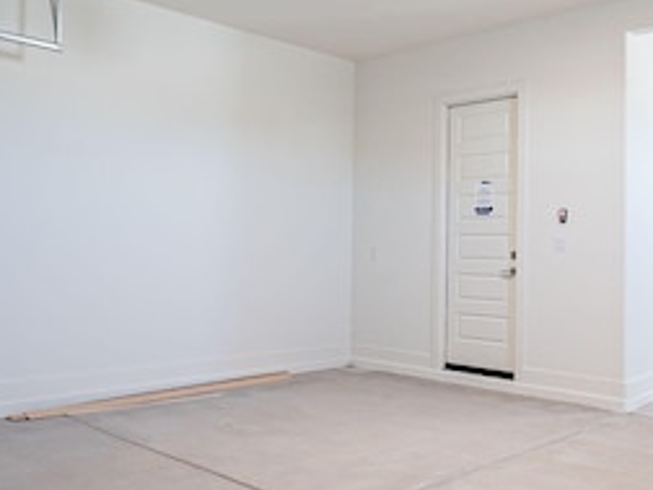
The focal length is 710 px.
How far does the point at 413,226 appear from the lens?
6427 mm

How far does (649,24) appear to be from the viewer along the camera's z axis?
16.0ft

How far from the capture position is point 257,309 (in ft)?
20.4

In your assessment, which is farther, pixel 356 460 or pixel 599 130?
pixel 599 130

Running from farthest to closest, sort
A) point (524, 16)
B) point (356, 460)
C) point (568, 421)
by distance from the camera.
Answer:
point (524, 16) → point (568, 421) → point (356, 460)

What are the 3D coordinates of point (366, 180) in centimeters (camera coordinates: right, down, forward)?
(42, -63, 684)

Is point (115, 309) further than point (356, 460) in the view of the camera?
Yes

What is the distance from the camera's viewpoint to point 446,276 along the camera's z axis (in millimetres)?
6169

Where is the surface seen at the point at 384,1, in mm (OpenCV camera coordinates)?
(455, -1814, 5256)

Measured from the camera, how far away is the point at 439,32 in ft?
19.6

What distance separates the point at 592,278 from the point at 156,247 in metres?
3.30

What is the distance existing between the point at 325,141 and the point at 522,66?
2.01m

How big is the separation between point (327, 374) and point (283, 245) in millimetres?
1220

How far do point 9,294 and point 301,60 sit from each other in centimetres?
323

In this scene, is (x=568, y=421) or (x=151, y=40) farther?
(x=151, y=40)

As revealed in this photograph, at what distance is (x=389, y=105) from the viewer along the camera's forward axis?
21.8ft

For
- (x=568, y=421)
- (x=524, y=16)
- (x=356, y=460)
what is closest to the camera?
(x=356, y=460)

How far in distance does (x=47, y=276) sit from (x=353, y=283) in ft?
9.37

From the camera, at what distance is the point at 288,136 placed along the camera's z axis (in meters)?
6.48

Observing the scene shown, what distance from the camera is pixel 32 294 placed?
5.02m

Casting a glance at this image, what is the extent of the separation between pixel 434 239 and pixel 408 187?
1.87 feet

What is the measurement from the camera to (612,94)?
5043 millimetres

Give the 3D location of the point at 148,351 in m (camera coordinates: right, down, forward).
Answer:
(-1.32, 0.80, 5.56)
